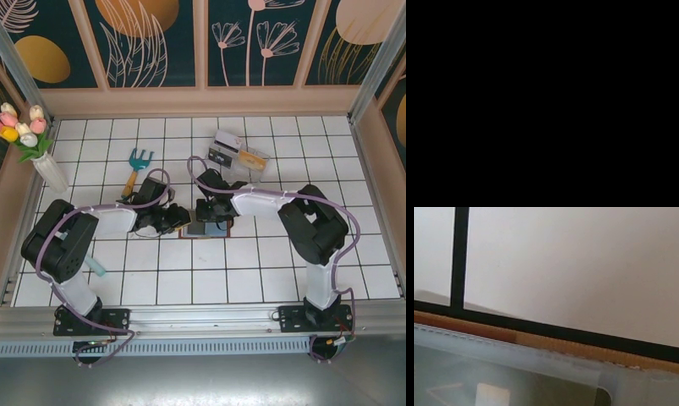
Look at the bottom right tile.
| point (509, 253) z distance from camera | 9.7 centimetres |
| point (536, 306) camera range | 9.6 centimetres |
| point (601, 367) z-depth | 9.1 centimetres |
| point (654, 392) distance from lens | 8.8 centimetres |
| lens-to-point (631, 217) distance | 8.6 centimetres |
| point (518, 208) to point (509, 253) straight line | 1.1 centimetres |
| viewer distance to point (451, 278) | 10.4 centimetres |
